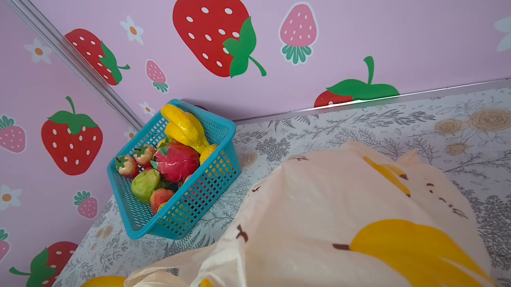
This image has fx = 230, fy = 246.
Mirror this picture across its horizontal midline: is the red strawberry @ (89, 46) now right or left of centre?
Left.
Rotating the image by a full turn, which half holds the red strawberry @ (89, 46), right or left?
Left.
